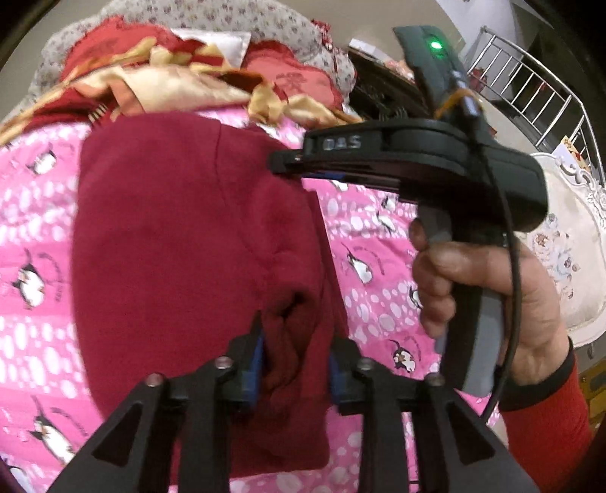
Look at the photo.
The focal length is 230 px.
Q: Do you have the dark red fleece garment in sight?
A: Yep
